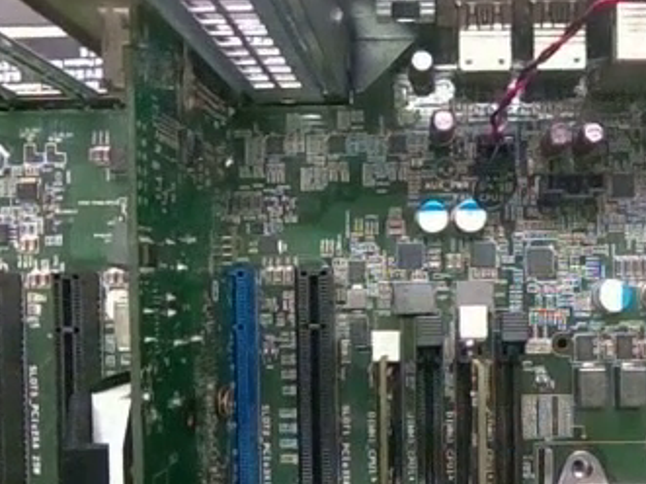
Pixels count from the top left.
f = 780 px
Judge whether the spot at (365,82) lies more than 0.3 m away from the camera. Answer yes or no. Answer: no
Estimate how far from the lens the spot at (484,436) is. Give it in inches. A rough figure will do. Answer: 7 in
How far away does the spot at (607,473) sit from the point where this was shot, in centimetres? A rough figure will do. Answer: 19 cm
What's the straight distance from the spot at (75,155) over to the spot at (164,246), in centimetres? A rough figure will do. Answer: 8 cm
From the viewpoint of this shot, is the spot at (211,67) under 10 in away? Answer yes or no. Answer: yes
